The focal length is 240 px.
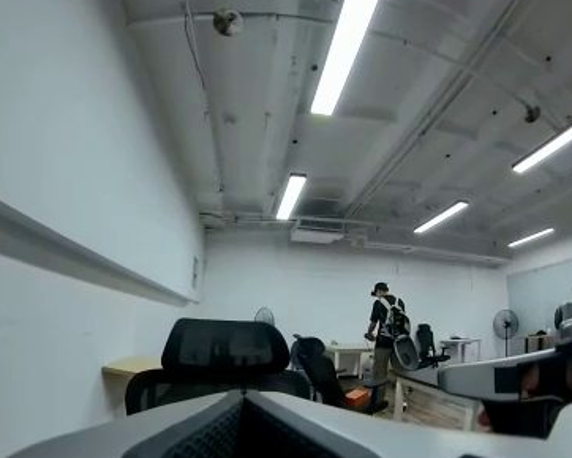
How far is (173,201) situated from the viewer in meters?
2.508

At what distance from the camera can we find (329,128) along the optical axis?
2.899 metres

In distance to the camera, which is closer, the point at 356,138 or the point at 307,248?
the point at 356,138

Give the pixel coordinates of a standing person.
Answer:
[383, 318]

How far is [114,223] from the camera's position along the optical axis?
1288 mm

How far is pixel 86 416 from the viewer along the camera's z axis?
0.853m

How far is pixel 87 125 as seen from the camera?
3.248 feet

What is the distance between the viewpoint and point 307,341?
5.662 ft

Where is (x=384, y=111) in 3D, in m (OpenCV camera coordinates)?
(1.147, -1.360, 2.684)

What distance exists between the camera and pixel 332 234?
442.2 cm

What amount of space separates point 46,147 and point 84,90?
44.7 centimetres

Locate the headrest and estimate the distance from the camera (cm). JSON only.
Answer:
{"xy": [228, 345], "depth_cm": 58.7}

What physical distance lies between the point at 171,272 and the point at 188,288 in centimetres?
87.0

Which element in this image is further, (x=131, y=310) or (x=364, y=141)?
(x=364, y=141)

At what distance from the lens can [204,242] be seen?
4424 mm

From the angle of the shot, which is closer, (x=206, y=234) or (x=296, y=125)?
(x=296, y=125)

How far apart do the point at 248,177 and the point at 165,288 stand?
200.2cm

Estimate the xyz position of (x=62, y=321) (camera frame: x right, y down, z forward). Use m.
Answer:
(-1.179, 0.451, 0.858)

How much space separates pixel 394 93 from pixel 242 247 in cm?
343.6
